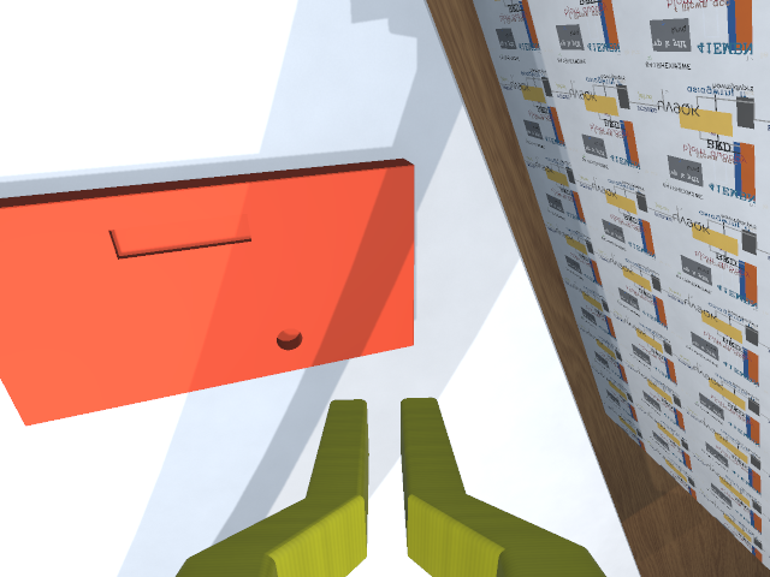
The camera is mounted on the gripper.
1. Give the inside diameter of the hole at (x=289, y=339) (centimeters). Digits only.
1.4
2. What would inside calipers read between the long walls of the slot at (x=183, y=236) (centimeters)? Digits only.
1.4
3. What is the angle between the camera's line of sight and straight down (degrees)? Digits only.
32
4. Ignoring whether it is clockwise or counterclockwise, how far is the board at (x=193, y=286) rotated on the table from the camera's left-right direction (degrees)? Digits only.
2
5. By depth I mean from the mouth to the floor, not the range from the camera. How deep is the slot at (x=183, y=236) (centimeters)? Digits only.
0.4
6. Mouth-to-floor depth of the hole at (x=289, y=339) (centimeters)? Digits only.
0.9
